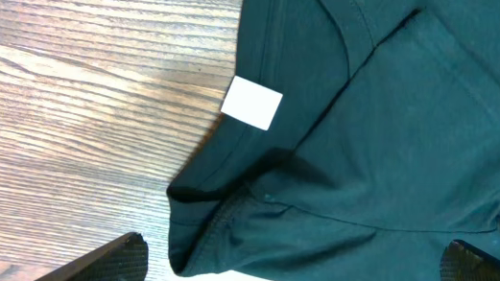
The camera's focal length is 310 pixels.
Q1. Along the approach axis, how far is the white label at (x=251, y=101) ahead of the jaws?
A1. I'd say 5.3 inches.

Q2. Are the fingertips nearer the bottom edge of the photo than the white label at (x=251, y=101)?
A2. Yep.

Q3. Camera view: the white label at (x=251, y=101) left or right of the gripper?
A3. Left, as far as I can tell.

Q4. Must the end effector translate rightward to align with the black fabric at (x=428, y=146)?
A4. Yep

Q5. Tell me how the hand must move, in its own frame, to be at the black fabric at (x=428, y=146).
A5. It's 4.0 inches right, 1.4 inches down and 5.6 inches forward in the gripper's frame.

